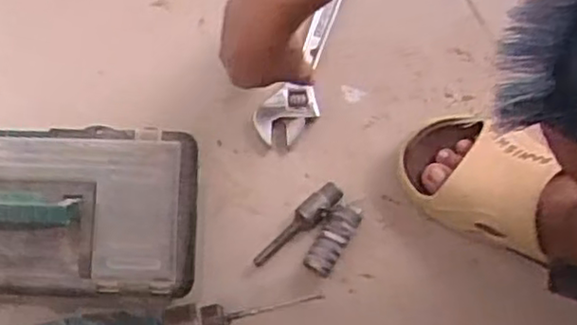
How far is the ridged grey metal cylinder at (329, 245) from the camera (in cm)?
67.2
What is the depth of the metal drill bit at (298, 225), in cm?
67.4
